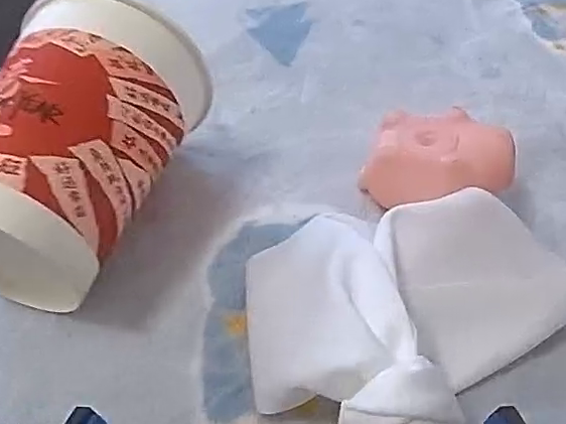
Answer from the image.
If you push the pink pig toy toward the centre of the photo, on which side of it are you, right or left? Right
In a horizontally flipped, selfie-style version of this photo, is the pink pig toy on the left or right? Left
